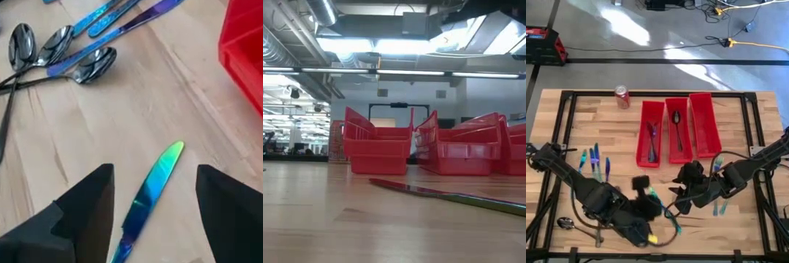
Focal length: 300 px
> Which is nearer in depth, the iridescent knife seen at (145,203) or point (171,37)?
the iridescent knife seen at (145,203)
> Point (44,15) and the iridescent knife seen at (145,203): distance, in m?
around 0.330 m
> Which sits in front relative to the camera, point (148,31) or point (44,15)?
point (148,31)
